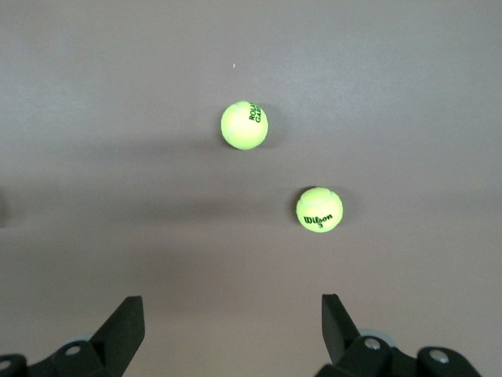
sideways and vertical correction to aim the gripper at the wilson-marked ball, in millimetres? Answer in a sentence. To aim the arm at the wilson-marked ball, jog it 108 mm right and 1 mm up.
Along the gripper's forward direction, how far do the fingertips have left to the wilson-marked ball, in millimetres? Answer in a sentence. The gripper's remaining advance to be level with the wilson-marked ball is 269 mm.
